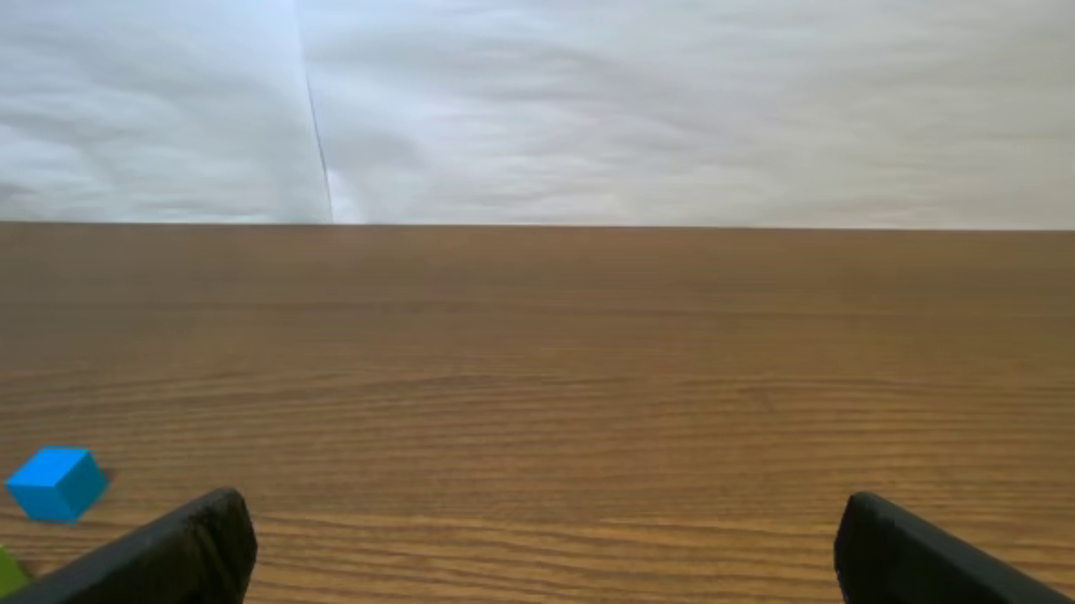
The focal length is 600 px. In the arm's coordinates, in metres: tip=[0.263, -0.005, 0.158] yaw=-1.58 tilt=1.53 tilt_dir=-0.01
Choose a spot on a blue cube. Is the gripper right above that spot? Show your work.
Blue cube: pixel (54, 485)
Spot straight below the gripper: below the picture
Error right in the picture ≈ -0.245 m
Error up in the picture ≈ 0.145 m
Picture right, in the arm's axes = (cos(yaw), sin(yaw)) = (cos(-1.58), sin(-1.58)) = (-0.009, -1.000)
Picture up, in the arm's axes = (-sin(yaw), cos(yaw)) = (1.000, -0.009)
Move = error right × picture right + error up × picture up = -0.245 × (-0.009, -1.000) + 0.145 × (1.000, -0.009) = (0.147, 0.244) m
Goal = tip + move = (0.263, -0.005) + (0.147, 0.244) = (0.410, 0.239) m
Distance to move = √(0.147² + 0.244²) = 0.285 m
Lined up (within 0.02 m)? 0.285 ≥ 0.02, so no
